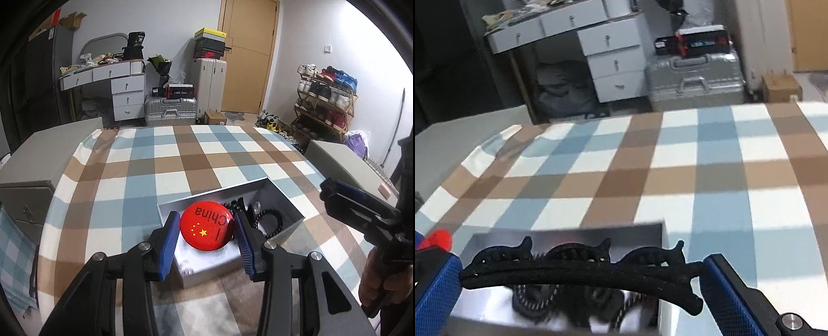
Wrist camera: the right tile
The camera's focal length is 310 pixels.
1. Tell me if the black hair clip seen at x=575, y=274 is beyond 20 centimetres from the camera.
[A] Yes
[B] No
[B] No
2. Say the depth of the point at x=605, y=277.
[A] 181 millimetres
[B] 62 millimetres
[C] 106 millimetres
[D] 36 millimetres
[C] 106 millimetres
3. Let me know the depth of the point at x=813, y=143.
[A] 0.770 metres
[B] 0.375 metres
[B] 0.375 metres
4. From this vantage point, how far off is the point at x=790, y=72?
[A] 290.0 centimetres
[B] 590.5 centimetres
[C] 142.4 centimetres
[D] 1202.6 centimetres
[C] 142.4 centimetres
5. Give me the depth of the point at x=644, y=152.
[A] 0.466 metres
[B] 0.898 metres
[A] 0.466 metres
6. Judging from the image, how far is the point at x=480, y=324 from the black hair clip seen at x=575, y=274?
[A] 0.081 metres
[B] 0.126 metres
[B] 0.126 metres
